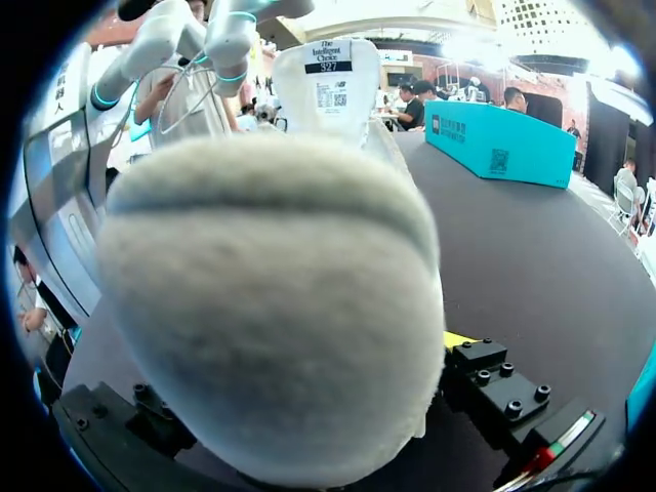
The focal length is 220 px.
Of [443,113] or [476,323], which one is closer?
[476,323]

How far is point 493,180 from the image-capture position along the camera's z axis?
312 mm

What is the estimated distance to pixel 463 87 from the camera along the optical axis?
3084 millimetres

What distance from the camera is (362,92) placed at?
0.113 metres

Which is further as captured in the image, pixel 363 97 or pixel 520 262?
pixel 520 262

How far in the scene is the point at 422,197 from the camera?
272 millimetres

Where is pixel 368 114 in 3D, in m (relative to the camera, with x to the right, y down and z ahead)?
(0.017, -0.092, 0.122)

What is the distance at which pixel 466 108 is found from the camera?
300 mm

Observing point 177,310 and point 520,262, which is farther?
point 520,262

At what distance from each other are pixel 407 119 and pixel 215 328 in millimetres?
2663

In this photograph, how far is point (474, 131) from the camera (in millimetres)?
304

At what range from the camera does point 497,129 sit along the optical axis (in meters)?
0.256

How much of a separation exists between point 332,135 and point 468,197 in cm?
22.5

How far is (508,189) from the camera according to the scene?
0.927ft

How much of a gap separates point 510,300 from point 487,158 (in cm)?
29.4

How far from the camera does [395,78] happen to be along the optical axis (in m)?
4.429

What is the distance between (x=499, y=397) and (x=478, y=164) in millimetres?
404

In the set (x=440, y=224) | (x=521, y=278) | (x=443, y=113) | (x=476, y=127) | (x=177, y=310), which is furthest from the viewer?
(x=443, y=113)

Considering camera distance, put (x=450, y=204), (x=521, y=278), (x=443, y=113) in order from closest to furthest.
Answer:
(x=521, y=278) → (x=450, y=204) → (x=443, y=113)

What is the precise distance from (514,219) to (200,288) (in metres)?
0.307

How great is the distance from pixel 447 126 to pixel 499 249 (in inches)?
15.48

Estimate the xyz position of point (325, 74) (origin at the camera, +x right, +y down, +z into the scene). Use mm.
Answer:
(-12, -119, 108)

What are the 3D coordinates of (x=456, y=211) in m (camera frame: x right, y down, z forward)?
(0.139, -0.050, 0.235)
